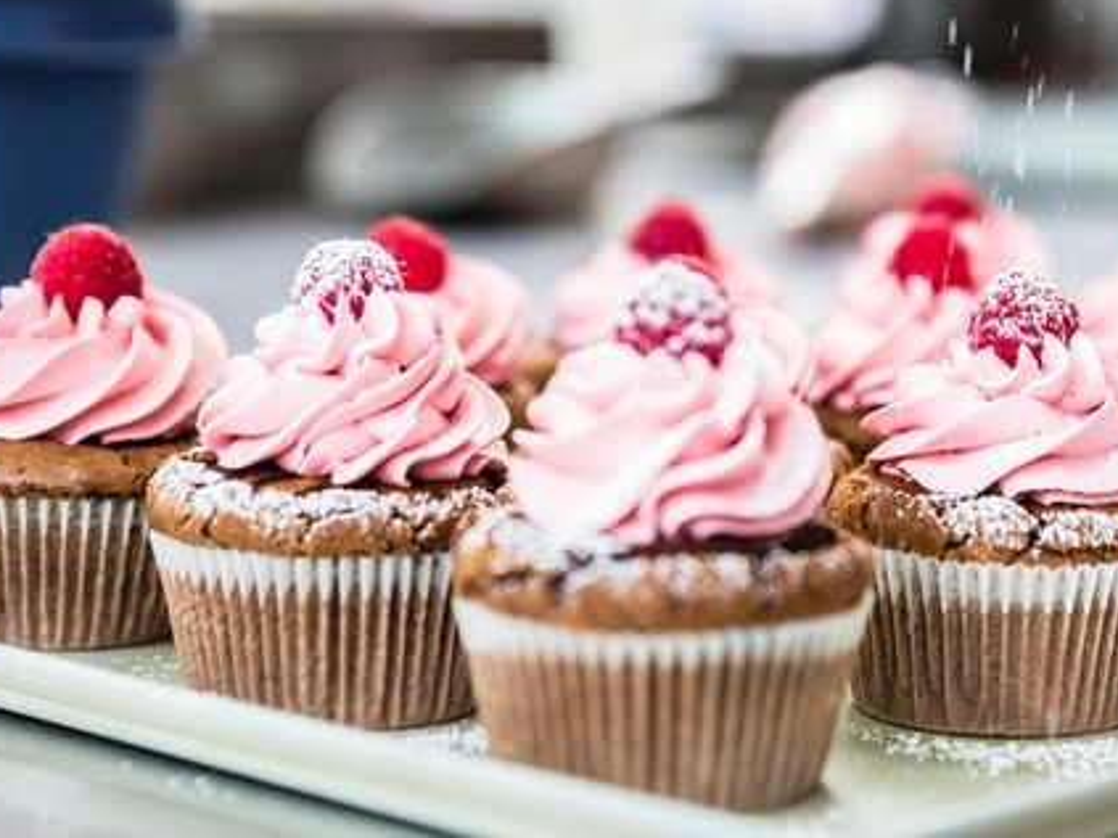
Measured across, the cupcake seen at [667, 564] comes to 68 millimetres.
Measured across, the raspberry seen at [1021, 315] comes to 21 millimetres.
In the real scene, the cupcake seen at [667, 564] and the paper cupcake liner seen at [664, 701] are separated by 23 millimetres, point to point.
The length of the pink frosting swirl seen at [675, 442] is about 52 millimetres.
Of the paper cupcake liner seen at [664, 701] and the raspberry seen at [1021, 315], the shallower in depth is the paper cupcake liner.
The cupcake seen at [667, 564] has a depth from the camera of 576 millimetres.
